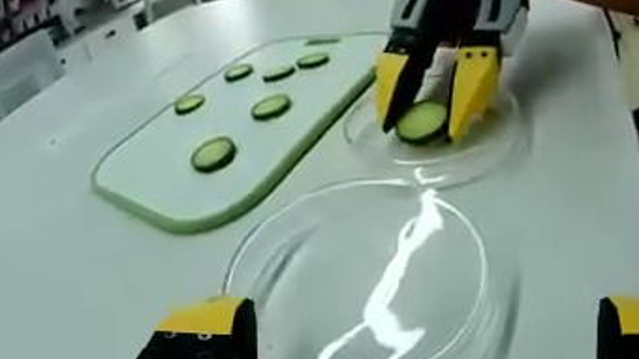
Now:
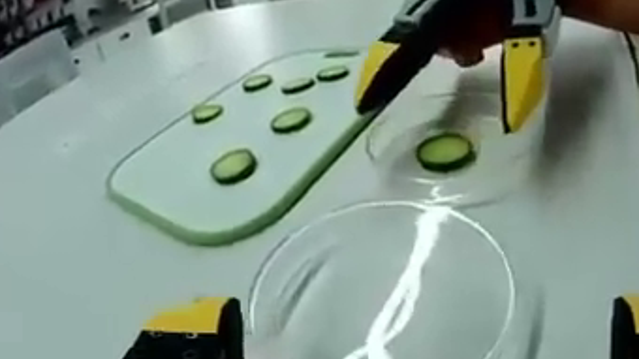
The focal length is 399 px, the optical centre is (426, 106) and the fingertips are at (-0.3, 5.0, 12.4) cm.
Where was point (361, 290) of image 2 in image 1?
[341, 270]
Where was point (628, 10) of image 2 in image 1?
out of view
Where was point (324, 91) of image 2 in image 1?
[304, 77]
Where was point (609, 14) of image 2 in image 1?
out of view
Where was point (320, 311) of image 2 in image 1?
[299, 292]
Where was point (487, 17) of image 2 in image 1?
[467, 3]
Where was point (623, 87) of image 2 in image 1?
[603, 67]
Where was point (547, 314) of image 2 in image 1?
[523, 294]
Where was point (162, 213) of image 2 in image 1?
[146, 204]
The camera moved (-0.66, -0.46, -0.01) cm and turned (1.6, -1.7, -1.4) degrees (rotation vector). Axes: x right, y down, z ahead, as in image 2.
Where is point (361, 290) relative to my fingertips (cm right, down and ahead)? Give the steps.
Match in image 1: (341, 270)
Lens distortion: too large to triangulate
Depth by eye ≈ 15.3 cm
Right of the camera ≈ -2.7 cm
Down from the camera ≈ 7.7 cm
Offset = (right, down, depth) - fingertips = (-2.7, 7.7, 15.3) - (-0.3, 5.0, 12.4) = (-2.4, 2.7, 2.9) cm
Between the fingers? no
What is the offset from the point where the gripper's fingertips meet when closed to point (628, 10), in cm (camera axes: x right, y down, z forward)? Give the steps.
Match in image 1: out of view, so can't triangulate
Depth by eye ≈ 28.6 cm
Right of the camera ≈ 16.4 cm
Down from the camera ≈ -7.8 cm
Offset = (right, down, depth) - fingertips = (16.4, -7.8, 28.6) - (-0.3, 5.0, 12.4) = (16.7, -12.8, 16.2) cm
Between the fingers? no
